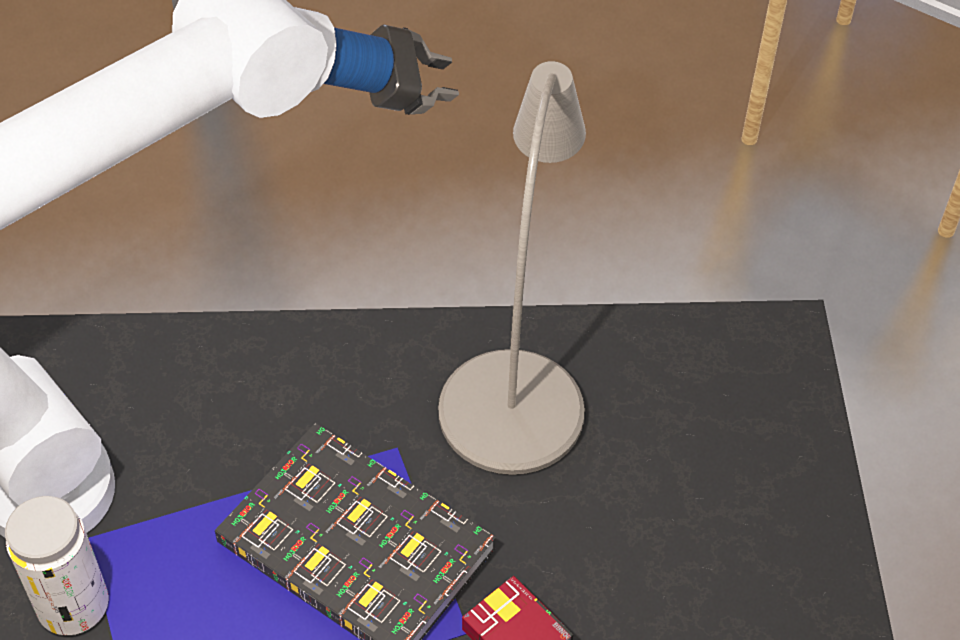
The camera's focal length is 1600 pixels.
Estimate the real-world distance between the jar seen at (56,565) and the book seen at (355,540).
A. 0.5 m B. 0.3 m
B
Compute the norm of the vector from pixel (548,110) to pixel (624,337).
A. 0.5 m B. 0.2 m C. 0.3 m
C
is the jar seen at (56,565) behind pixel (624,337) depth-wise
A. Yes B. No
B
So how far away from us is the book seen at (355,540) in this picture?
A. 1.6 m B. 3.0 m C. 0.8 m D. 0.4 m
A
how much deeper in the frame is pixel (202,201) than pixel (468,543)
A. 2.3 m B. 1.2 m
B
